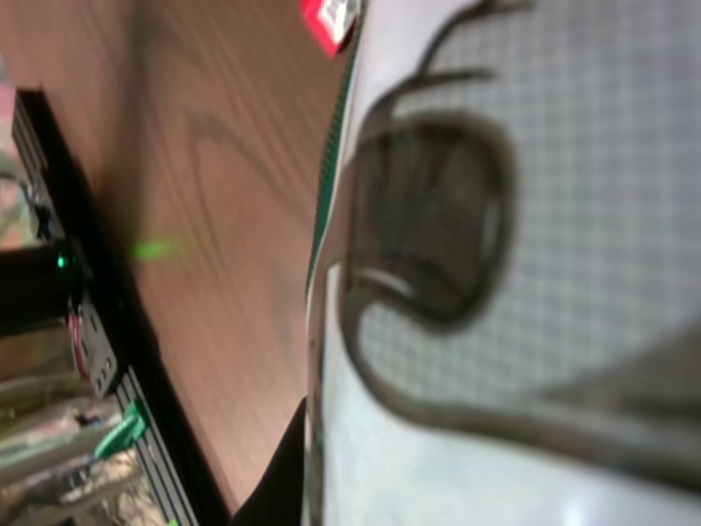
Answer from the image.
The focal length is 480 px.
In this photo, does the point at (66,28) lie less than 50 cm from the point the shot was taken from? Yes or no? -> Yes
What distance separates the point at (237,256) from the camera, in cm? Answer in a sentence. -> The point at (237,256) sits 26.0 cm from the camera.
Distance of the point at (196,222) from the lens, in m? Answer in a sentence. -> Measured from the camera, the point at (196,222) is 0.286 m away.
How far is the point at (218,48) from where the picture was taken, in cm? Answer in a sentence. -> The estimated depth of the point at (218,48) from the camera is 24.3 cm.
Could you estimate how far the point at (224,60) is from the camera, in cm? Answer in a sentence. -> In this image, the depth of the point at (224,60) is roughly 24.1 cm.
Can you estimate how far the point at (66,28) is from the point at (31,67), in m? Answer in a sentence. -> Taking depth into account, the point at (31,67) and the point at (66,28) are 0.112 m apart.
